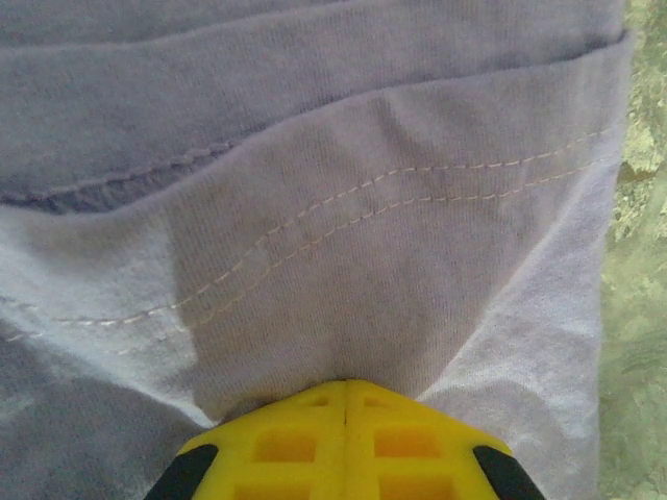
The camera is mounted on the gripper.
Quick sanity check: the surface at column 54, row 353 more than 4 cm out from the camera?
Yep.
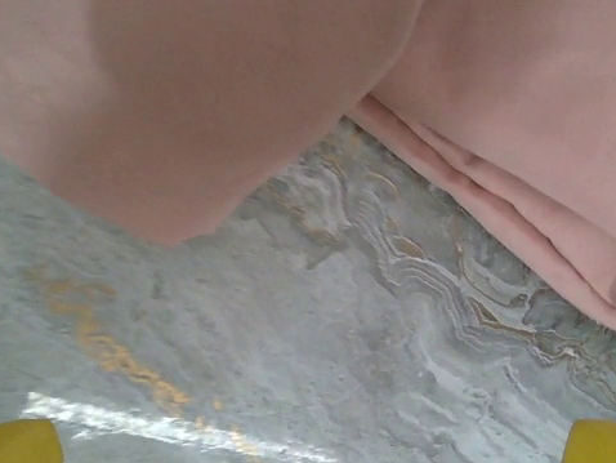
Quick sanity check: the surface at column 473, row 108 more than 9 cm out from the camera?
Yep.
